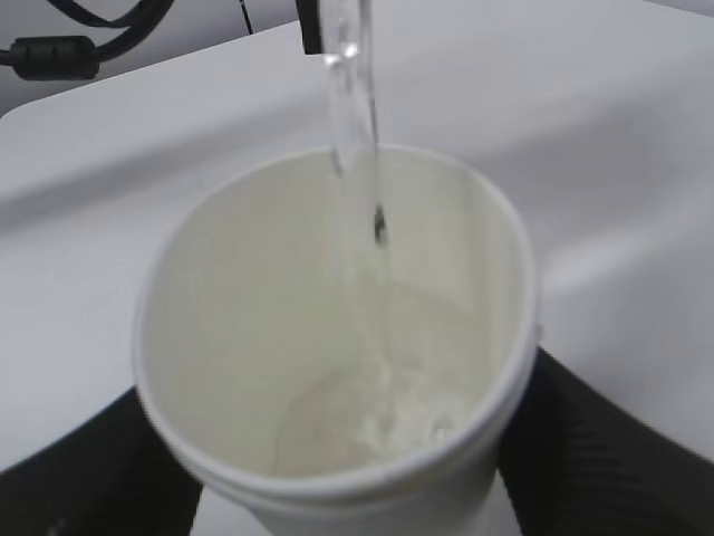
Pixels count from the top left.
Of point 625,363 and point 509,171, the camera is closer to point 625,363.
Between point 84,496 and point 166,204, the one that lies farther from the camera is point 166,204.
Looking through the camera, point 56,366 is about 27.7 centimeters away.
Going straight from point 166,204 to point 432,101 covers 21.6 centimeters.
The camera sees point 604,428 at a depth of 8.0 centimeters.
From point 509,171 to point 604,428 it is 26.6 centimeters.
